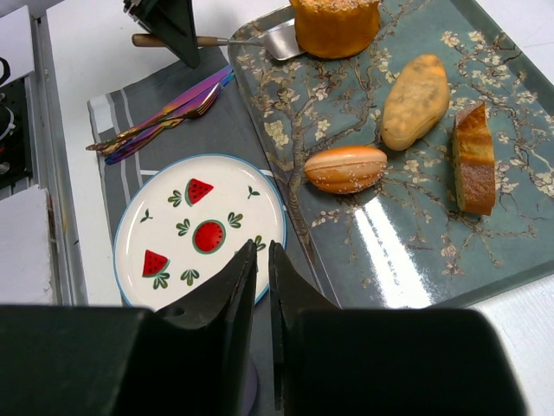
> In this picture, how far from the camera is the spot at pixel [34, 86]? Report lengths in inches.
22.3
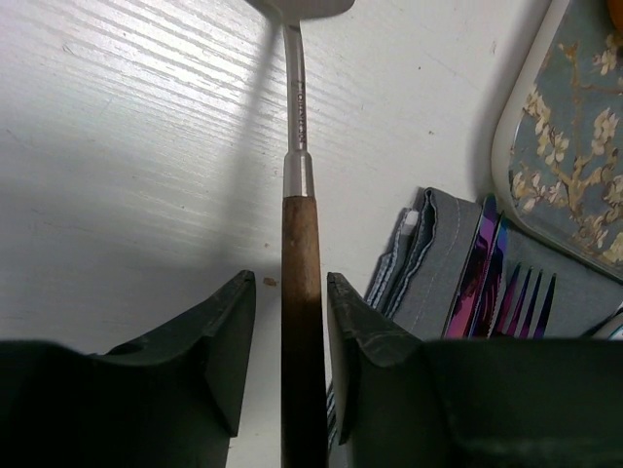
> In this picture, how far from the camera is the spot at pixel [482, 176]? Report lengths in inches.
7.8
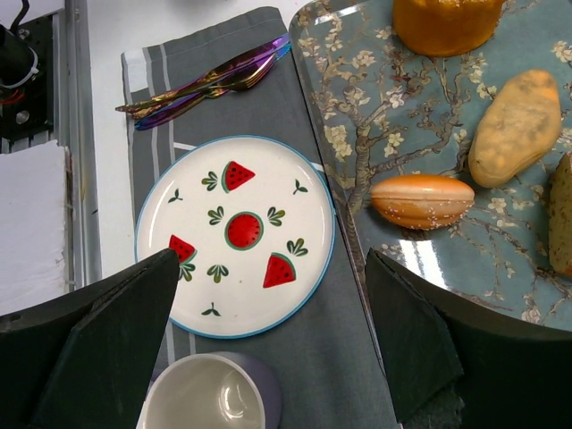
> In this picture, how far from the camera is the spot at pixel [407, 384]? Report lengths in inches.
4.0
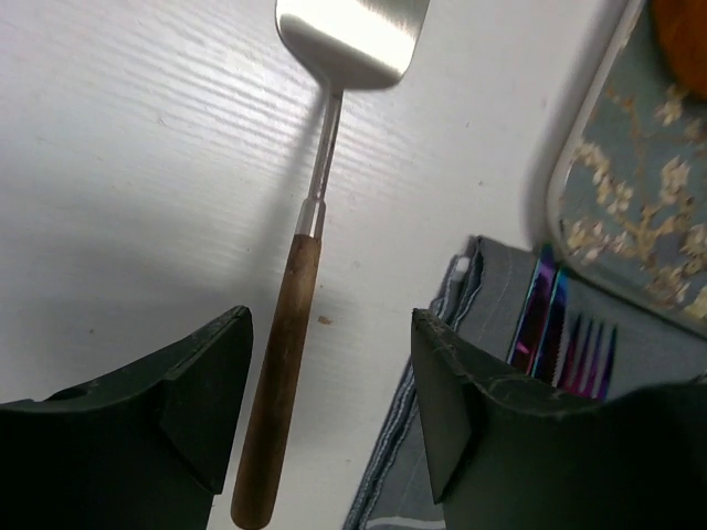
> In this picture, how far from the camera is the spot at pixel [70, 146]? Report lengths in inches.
5.9
